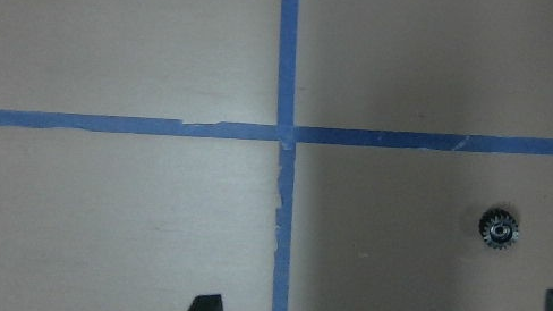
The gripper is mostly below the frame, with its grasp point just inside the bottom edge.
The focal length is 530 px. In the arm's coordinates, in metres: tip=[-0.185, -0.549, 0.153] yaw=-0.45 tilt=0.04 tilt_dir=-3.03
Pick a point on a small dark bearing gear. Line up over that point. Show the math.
Small dark bearing gear: pixel (499, 226)
Spot straight below the gripper: (370, 175)
Offset right in the picture ≈ 0.076 m
Offset up in the picture ≈ -0.030 m
Picture right, in the arm's axes = (cos(yaw), sin(yaw)) = (cos(-0.45), sin(-0.45)) = (0.900, -0.435)
Picture up, in the arm's axes = (-sin(yaw), cos(yaw)) = (0.435, 0.900)
Move = offset right * picture right + offset up * picture up = 0.076 * (0.900, -0.435) + (-0.030) * (0.435, 0.900) = (0.055, -0.060) m
New position = tip + move = (-0.185, -0.549) + (0.055, -0.060) = (-0.130, -0.609) m
Length of the move = sqrt(0.055^2 + (-0.060)^2) = 0.081 m
Lined up already (within 0.02 m)? 0.081 >= 0.02, so no
